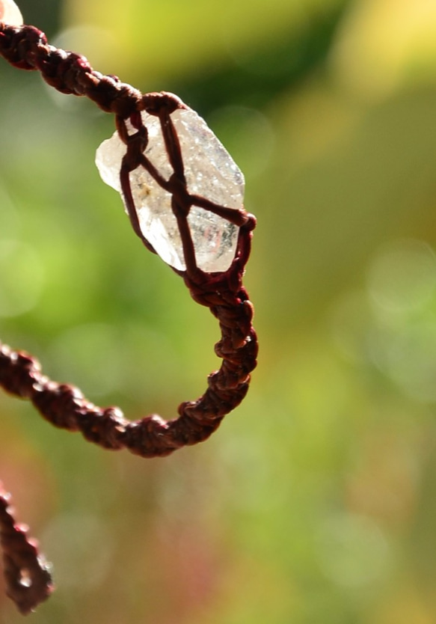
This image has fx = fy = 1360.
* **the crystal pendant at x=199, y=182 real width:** 1.0 cm
